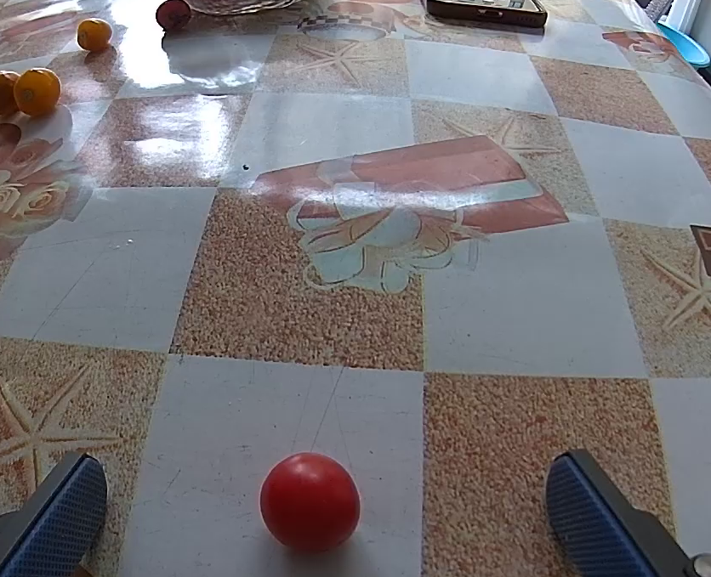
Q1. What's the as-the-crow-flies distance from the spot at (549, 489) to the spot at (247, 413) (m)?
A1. About 0.073 m apart.

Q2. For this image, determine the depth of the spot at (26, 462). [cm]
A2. Its depth is about 10.7 cm.

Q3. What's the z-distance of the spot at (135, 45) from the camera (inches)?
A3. Approximately 9.7 in.

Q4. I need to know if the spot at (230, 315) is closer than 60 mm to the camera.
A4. No

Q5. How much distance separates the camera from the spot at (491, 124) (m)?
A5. It's about 0.201 m away.

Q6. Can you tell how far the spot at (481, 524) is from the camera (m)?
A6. The camera is 0.106 m from the spot at (481, 524).

